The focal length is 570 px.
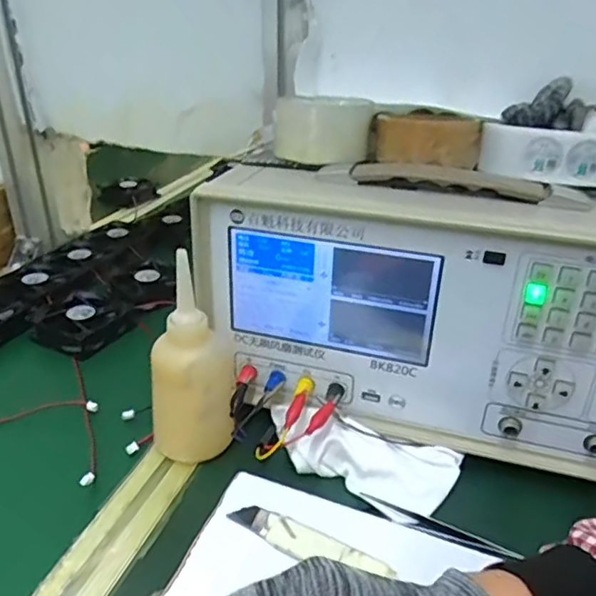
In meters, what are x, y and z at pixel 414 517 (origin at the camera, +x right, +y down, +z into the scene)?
(0.081, 0.152, 0.394)

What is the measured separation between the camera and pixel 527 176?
0.413 meters

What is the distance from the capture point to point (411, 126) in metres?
0.431

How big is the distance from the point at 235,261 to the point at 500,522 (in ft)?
0.997

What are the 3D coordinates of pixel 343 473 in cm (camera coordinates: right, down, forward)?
(3.4, 13.3, 42.8)

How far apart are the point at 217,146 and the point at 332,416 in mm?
331

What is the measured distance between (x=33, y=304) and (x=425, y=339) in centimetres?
44.0

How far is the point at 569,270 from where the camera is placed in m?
0.357

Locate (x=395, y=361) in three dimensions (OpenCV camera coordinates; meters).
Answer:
(0.074, 0.048, 0.431)

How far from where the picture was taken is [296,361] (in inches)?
18.04

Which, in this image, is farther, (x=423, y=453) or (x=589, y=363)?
(x=423, y=453)

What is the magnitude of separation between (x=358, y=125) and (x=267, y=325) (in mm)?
177

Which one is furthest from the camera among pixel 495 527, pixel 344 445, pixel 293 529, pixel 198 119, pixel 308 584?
pixel 198 119

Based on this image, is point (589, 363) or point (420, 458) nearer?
point (589, 363)

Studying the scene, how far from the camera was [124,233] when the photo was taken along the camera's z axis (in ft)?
2.602

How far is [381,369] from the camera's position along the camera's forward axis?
438 mm

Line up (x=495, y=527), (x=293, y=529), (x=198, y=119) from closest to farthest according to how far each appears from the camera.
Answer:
(x=293, y=529), (x=495, y=527), (x=198, y=119)

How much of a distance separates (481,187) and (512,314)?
9.4 centimetres

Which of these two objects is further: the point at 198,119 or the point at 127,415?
the point at 198,119

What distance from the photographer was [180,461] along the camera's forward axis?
0.438 m

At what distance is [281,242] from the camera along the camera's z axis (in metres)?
0.417

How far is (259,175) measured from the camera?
1.486ft

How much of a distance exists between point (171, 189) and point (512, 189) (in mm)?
701
